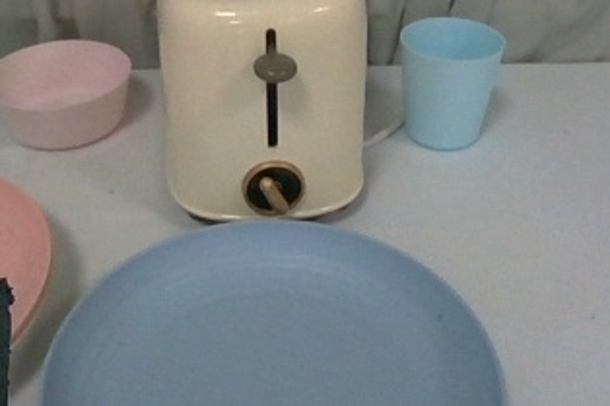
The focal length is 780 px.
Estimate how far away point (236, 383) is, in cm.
40.3
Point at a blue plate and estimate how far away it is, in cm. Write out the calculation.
Location: (272, 391)
Edges: (43, 394), (502, 394)
Size in the image = 502 − 43 = 459 px
Physical size ≈ 22.2 cm
Distance from the camera = focal length × physical size / size in the image = 780 × 22.2 / 459 = 37.7 cm
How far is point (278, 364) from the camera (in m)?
0.413
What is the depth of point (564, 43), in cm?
70.0
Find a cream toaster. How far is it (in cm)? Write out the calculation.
Location: (263, 51)
Edges: (162, 65), (365, 56)
Size in the image = √((365 − 162)² + (65 − 56)²) = 203 px
Physical size ≈ 12.5 cm
Distance from the camera = focal length × physical size / size in the image = 780 × 12.5 / 203 = 48.0 cm
